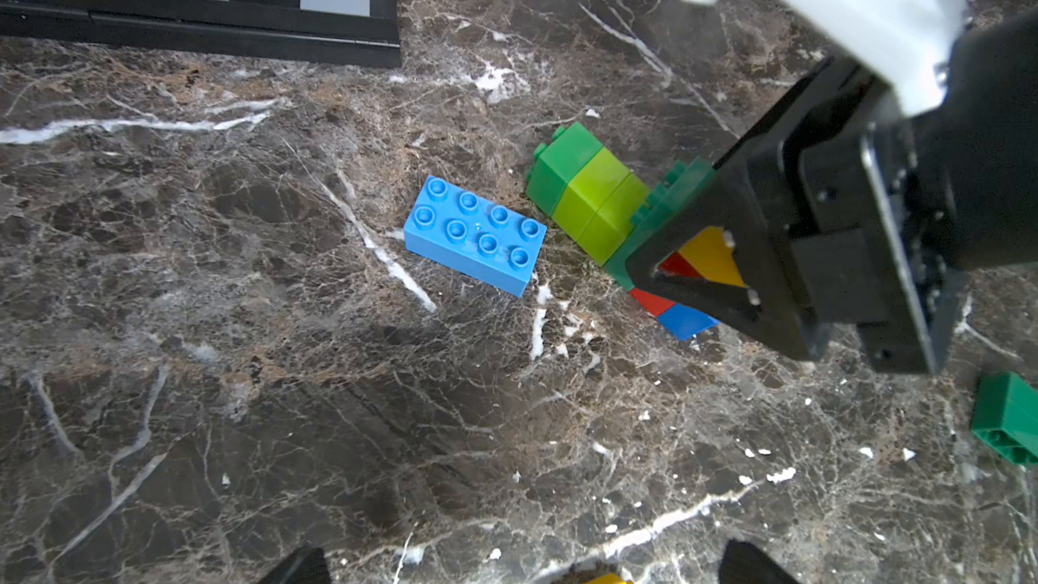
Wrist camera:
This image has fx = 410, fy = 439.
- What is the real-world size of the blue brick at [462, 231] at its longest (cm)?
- Roughly 6.1 centimeters.
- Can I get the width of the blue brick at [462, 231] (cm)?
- Roughly 3.5 centimeters.
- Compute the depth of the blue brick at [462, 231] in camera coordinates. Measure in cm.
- Roughly 19.3 centimeters.
